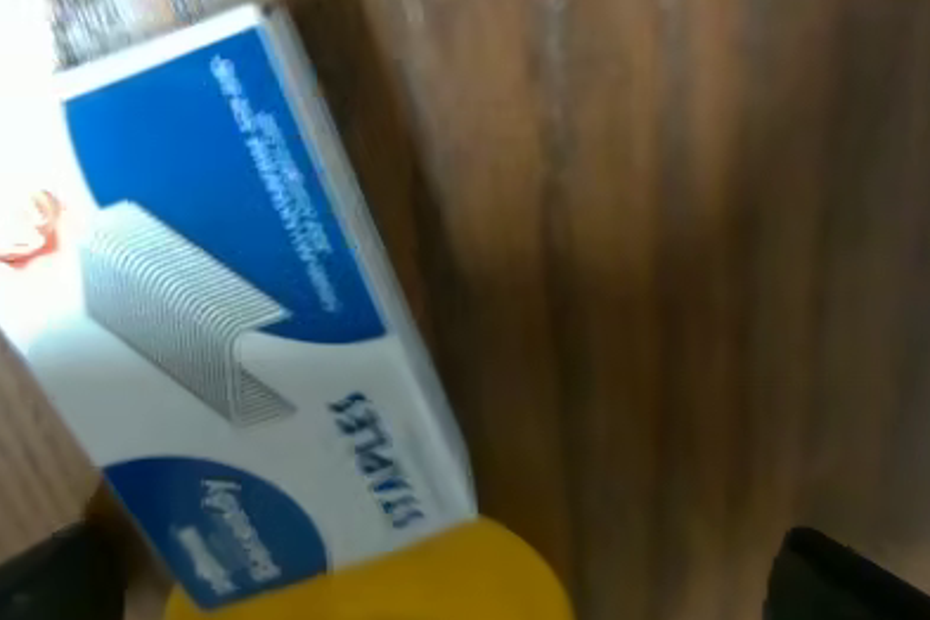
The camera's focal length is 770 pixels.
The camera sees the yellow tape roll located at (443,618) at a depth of 8.1 centimeters.
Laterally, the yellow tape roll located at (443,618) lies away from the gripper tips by 0.2 centimeters to the right.
